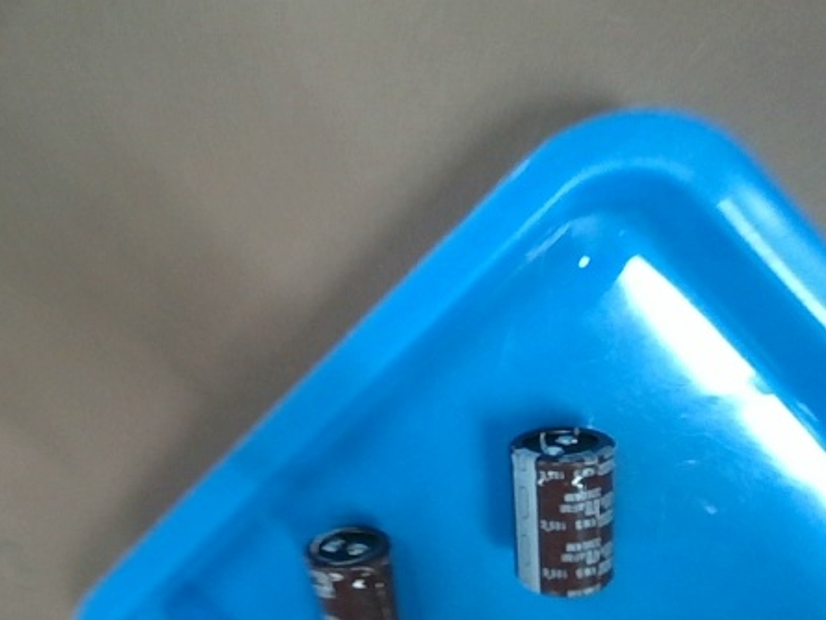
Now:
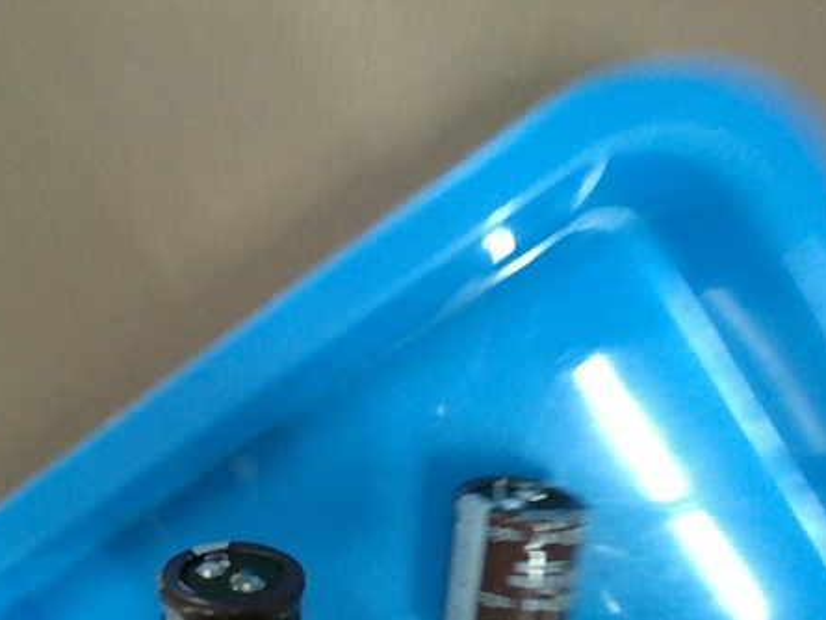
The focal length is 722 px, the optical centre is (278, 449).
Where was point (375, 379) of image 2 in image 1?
[431, 370]
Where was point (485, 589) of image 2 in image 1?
[543, 518]
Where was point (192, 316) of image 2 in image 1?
[279, 346]
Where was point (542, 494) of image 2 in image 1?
[575, 439]
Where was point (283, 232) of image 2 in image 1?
[339, 270]
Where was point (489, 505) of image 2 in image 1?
[535, 456]
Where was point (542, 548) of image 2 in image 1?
[582, 481]
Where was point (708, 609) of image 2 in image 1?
[729, 502]
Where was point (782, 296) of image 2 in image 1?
[736, 260]
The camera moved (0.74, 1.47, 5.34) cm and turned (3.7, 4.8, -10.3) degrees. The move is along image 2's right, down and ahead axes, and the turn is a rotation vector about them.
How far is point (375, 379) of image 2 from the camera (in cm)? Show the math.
Same point in image 1: (431, 370)
Lens distortion: small
With the camera's turn undone = (431, 370) rotated by (-3.7, -4.8, 10.3) degrees = (376, 440)
Disparity in y = 440 - 379 = 61 px
Pixels from centre = 440 - 449 = -9 px
Depth = (focal length * move down - pixels from centre * move ahead) / disparity = (722 * 1.47 - (-9) * 5.34) / 61 = (1061.34 - (-48.06)) / 61 = 1109.4 / 61 = 18.2 cm
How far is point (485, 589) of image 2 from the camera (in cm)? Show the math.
Same point in image 1: (543, 518)
Lens distortion: small
With the camera's turn undone = (543, 518) rotated by (-3.7, -4.8, 10.3) degrees = (459, 603)
Disparity in x = 459 - 485 = -26 px
Pixels from centre = 459 - 278 = 181 px
Depth = (focal length * move right - pixels from centre * move ahead) / disparity = (722 * 0.74 - 181 * 5.34) / (-26) = (534.28 - 966.54) / (-26) = -432.26 / (-26) = 16.6 cm
